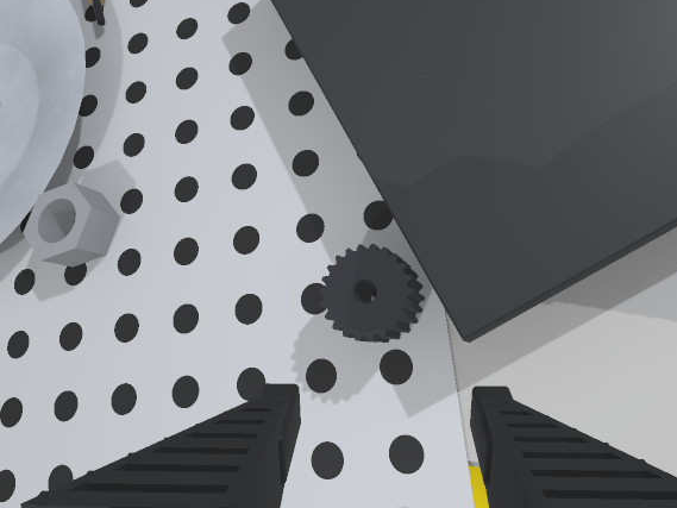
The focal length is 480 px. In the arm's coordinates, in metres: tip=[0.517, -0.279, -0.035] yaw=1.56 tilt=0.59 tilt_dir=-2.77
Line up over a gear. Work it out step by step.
Gear: at (358, 288)
Spot straight below the gripper: (417, 392)
Error right in the image ≈ -0.017 m
Error up in the image ≈ 0.036 m
Image right, in the arm's axes = (cos(yaw), sin(yaw)) = (cos(1.56), sin(1.56)) = (0.011, 1.000)
Image up, in the arm's axes = (-sin(yaw), cos(yaw)) = (-1.000, 0.011)
Move = error right · image right + error up · image up = -0.017 · (0.011, 1.000) + 0.036 · (-1.000, 0.011) = (-0.036, -0.017) m
New position = tip + move = (0.517, -0.279) + (-0.036, -0.017) = (0.481, -0.296) m
Length of the move = √((-0.036)² + (-0.017)²) = 0.040 m
Lined up before the move (within 0.02 m)? 0.040 ≥ 0.02, so no
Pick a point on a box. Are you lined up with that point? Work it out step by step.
Box: at (531, 93)
Spot straight below the gripper: (417, 392)
Error right in the image ≈ 0.044 m
Error up in the image ≈ 0.098 m
Image right, in the arm's axes = (cos(yaw), sin(yaw)) = (cos(1.56), sin(1.56)) = (0.011, 1.000)
Image up, in the arm's axes = (-sin(yaw), cos(yaw)) = (-1.000, 0.011)
Move = error right · image right + error up · image up = 0.044 · (0.011, 1.000) + 0.098 · (-1.000, 0.011) = (-0.098, 0.045) m
New position = tip + move = (0.517, -0.279) + (-0.098, 0.045) = (0.419, -0.234) m
Length of the move = √((-0.098)² + 0.045²) = 0.108 m
Lined up (within 0.02 m)? 0.108 ≥ 0.02, so no
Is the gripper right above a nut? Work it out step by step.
Nut: at (61, 219)
Spot straight below the gripper: (417, 392)
Error right in the image ≈ -0.168 m
Error up in the image ≈ 0.072 m
Image right, in the arm's axes = (cos(yaw), sin(yaw)) = (cos(1.56), sin(1.56)) = (0.011, 1.000)
Image up, in the arm's axes = (-sin(yaw), cos(yaw)) = (-1.000, 0.011)
Move = error right · image right + error up · image up = -0.168 · (0.011, 1.000) + 0.072 · (-1.000, 0.011) = (-0.074, -0.167) m
New position = tip + move = (0.517, -0.279) + (-0.074, -0.167) = (0.443, -0.446) m
Length of the move = √((-0.074)² + (-0.167)²) = 0.183 m
Lined up (within 0.02 m)? 0.183 ≥ 0.02, so no
